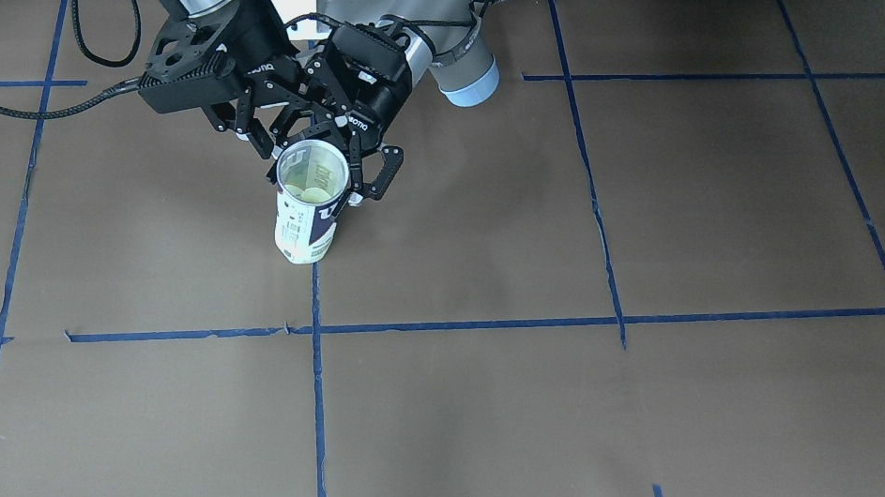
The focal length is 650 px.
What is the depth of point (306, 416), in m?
0.789
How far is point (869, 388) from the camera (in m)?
0.840
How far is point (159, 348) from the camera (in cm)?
81.6
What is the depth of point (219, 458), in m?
0.765
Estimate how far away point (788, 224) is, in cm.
92.9
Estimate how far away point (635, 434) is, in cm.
79.8
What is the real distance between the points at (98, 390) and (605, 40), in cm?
92.8
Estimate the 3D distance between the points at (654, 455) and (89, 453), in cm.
67.5
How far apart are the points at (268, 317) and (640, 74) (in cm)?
69.9
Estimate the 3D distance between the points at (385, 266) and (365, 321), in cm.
8.3
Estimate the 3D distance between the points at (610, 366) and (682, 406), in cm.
9.7
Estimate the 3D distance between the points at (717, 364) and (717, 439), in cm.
9.7
